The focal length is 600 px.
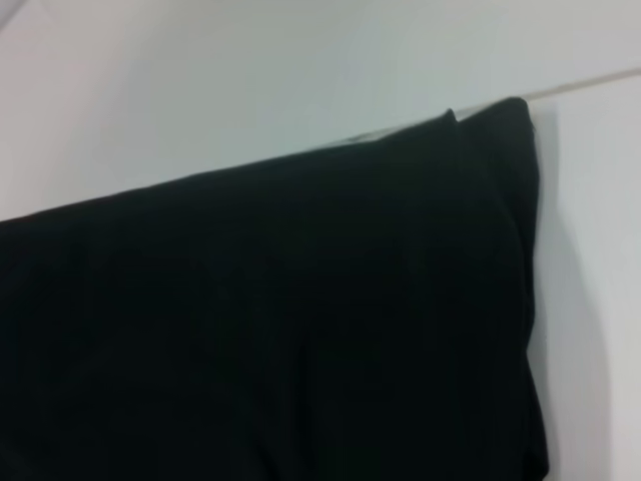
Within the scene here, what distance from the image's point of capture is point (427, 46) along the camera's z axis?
0.397 meters

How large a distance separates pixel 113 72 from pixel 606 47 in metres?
0.478

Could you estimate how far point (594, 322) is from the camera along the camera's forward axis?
232mm

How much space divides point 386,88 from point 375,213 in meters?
0.114

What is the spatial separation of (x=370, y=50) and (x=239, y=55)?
0.140m

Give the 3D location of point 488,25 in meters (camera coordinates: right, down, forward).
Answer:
(0.101, -0.136, 0.382)

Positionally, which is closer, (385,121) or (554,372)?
(554,372)

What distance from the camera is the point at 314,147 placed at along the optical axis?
0.384 m

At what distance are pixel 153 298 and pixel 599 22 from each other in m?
0.294

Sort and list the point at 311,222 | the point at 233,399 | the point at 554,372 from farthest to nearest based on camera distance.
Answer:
the point at 311,222 > the point at 233,399 > the point at 554,372

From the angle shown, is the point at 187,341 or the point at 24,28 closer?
the point at 187,341

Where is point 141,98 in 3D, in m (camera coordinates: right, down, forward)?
(-0.167, -0.131, 0.552)

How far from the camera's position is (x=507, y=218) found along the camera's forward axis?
27.2cm

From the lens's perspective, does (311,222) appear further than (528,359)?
Yes

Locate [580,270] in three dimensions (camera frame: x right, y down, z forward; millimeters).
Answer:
(103, 11, 247)

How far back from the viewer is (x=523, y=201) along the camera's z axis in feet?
0.911

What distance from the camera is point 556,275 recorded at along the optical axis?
0.251 meters

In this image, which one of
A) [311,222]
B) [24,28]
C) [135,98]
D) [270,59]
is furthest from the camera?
[24,28]

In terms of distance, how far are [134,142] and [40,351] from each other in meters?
0.197

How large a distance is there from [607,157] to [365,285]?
0.124 meters

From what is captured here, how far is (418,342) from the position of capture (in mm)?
256

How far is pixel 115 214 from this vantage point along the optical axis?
43.8 centimetres

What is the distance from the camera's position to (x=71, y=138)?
0.565 metres
